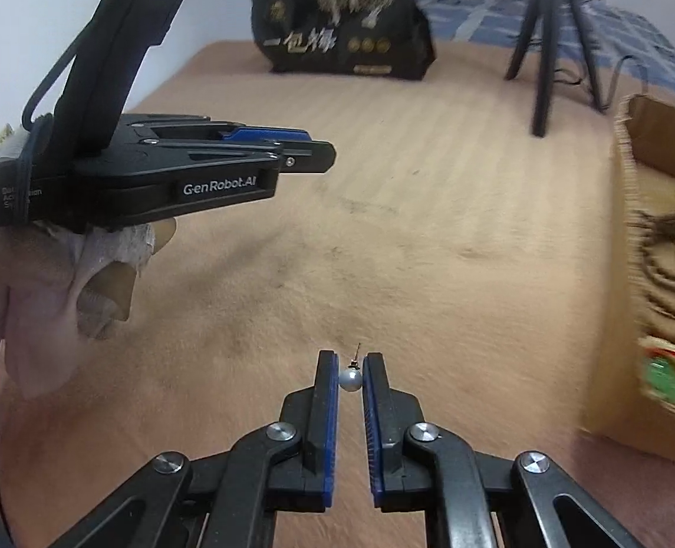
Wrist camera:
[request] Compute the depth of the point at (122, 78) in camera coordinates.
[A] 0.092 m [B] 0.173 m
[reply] A
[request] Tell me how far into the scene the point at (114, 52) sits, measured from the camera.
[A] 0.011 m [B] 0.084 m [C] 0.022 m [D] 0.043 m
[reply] B
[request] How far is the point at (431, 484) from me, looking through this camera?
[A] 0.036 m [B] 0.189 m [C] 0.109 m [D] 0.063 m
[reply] D
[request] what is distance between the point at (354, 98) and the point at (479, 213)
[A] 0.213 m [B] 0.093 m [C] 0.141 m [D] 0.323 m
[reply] A
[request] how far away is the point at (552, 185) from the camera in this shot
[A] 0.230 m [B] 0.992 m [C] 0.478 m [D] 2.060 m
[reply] A
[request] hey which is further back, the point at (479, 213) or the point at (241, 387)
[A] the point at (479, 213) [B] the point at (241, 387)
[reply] A
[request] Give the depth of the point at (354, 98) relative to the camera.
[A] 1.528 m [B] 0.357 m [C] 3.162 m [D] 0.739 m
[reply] B
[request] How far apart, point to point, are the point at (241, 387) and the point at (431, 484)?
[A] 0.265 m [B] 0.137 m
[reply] B
